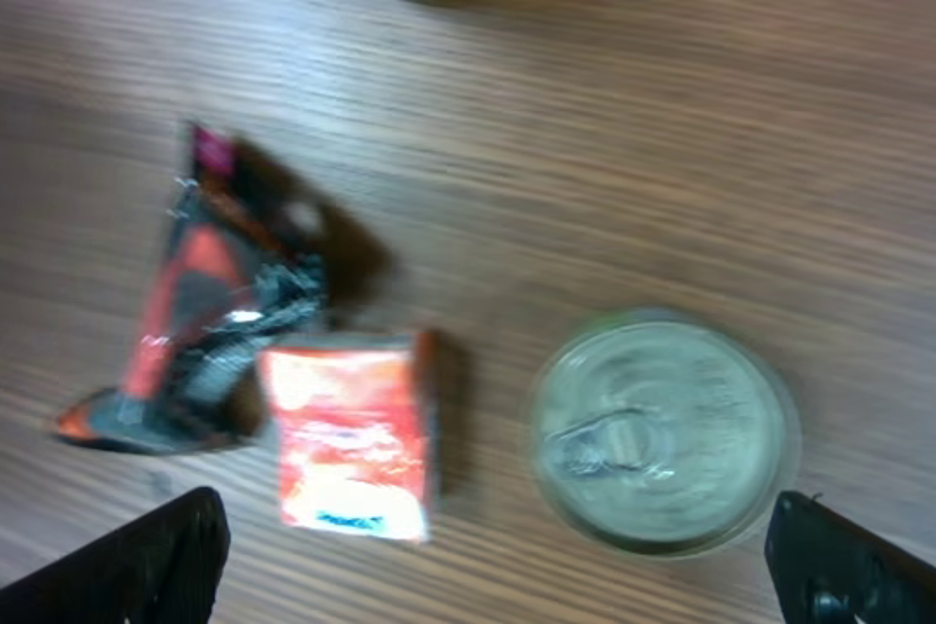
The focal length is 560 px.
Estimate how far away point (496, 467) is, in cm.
21.6
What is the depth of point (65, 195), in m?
0.229
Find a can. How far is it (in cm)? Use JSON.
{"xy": [663, 408], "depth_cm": 19.9}
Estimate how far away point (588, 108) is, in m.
0.186
